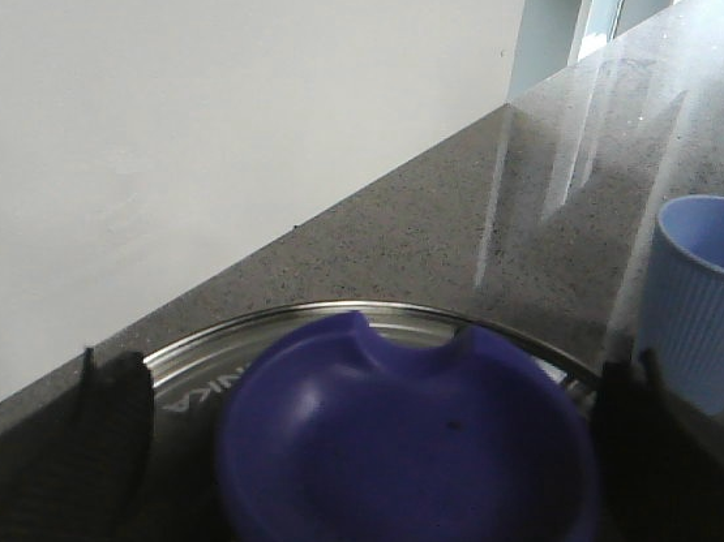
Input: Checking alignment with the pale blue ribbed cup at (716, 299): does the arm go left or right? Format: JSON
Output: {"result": "right"}
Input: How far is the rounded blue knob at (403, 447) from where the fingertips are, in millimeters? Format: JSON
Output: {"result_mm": 10}
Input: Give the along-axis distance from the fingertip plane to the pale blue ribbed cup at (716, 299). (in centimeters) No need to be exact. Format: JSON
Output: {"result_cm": 19}
